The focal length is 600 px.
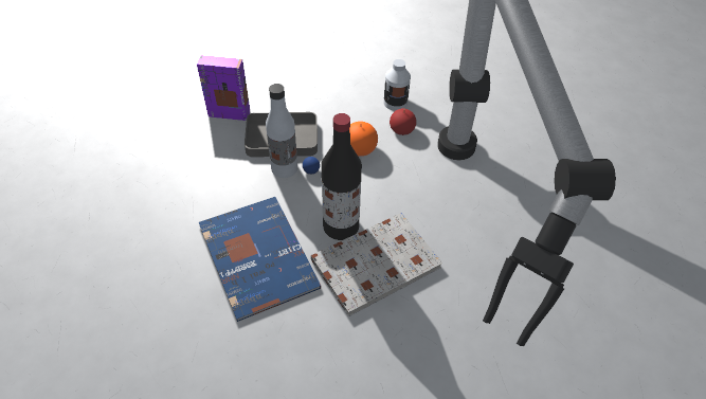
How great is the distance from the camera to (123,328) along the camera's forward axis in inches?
43.12

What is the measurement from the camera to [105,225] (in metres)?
1.243

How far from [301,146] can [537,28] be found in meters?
0.605

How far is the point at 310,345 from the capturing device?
3.541ft

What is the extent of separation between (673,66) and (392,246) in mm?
1028

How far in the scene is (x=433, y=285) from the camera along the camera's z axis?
116.5 cm

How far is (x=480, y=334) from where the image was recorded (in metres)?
1.098

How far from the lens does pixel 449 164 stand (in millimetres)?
1374

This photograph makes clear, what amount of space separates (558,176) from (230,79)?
30.08 inches

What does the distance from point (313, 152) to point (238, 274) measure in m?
0.359

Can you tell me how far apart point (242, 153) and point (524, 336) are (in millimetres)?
754

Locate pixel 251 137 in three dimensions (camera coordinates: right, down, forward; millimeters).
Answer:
(-240, -147, 1414)

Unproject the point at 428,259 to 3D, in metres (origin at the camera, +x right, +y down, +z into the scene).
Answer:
(0.149, 0.120, 1.183)

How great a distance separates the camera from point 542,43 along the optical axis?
100.4 cm

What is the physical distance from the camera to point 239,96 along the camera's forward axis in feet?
4.582

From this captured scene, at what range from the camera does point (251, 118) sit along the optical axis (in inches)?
56.65

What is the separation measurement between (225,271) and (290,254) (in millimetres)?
129

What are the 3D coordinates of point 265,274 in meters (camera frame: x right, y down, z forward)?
(-0.170, 0.145, 1.161)
